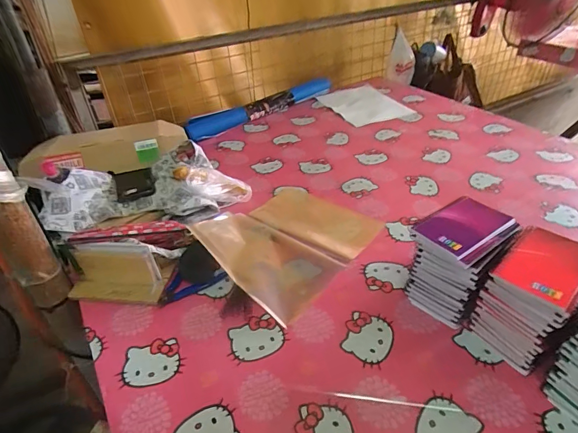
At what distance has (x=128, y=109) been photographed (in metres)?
1.17

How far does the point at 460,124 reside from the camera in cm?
113.5

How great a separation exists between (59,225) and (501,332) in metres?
0.76

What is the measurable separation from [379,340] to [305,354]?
0.364 feet

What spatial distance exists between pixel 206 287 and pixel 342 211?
0.34 metres

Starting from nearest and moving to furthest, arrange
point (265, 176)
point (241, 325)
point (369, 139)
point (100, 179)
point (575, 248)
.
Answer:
point (575, 248)
point (241, 325)
point (100, 179)
point (265, 176)
point (369, 139)

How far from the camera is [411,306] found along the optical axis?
0.60 m

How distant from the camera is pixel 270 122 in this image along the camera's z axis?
4.129 ft

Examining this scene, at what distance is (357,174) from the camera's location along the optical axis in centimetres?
92.5

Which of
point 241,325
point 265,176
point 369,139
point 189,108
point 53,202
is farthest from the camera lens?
point 189,108

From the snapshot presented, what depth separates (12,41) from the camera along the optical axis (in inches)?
37.74

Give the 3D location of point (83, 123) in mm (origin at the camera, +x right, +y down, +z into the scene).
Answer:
(-598, -272, 1109)

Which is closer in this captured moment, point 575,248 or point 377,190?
point 575,248

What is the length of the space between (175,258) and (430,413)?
1.533 ft

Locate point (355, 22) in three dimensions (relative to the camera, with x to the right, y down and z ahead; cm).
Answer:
(24.4, -71.7, 140.2)

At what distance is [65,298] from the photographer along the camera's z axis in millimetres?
643

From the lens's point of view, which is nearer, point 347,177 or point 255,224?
point 255,224

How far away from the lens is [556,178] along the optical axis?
872 millimetres

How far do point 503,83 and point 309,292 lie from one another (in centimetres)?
195.3

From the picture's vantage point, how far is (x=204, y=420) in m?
0.48

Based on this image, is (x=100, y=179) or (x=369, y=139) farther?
(x=369, y=139)

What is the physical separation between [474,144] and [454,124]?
0.14 m

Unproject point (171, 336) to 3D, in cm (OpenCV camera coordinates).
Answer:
(-18.0, 18.5, 58.5)
